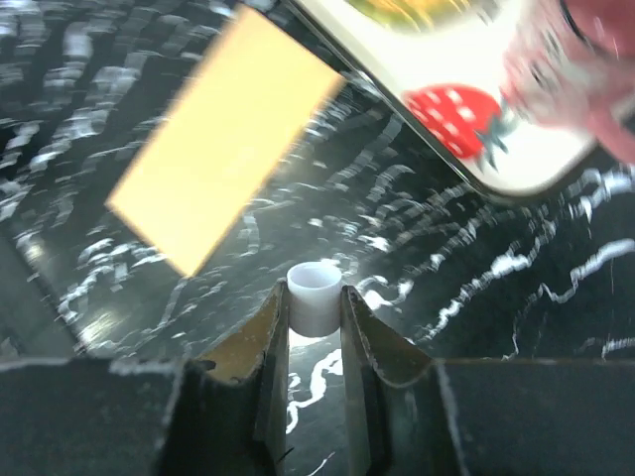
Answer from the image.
1. What is the depth value of the spot at (586,258)?
A: 288 mm B: 436 mm
A
2. Do you think the small white cap at pixel (315,286) or the spot at (478,138) is closer to the camera?
A: the spot at (478,138) B: the small white cap at pixel (315,286)
B
3. Please give distance of the small white cap at pixel (315,286) from the spot at (322,114).
A: 353 mm B: 223 mm
B
4. Compare the spot at (427,215) with the spot at (76,194): which one is closer to the camera?
A: the spot at (427,215) B: the spot at (76,194)
A
5. Is the gap between the camera and the spot at (322,114) smaller than 600 mm?
A: No B: Yes
B
6. Please compute the straight-line distance between the spot at (586,258) and the spot at (384,299).
A: 104 mm B: 70 mm C: 154 mm
C
7. What is the depth value of the spot at (384,299)?
A: 318 mm B: 483 mm
A
